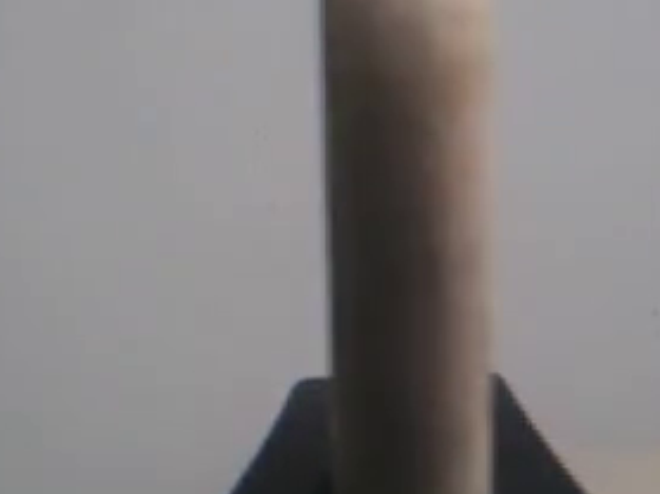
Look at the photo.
the paint brush at <404, 184> ↔ the spot at pixel <174, 355> distance:
52.9 centimeters.
the spot at pixel <530, 32> distance from lens:
51.4 centimeters.
the paint brush at <404, 184> z distance from camera:
7.1 centimeters.
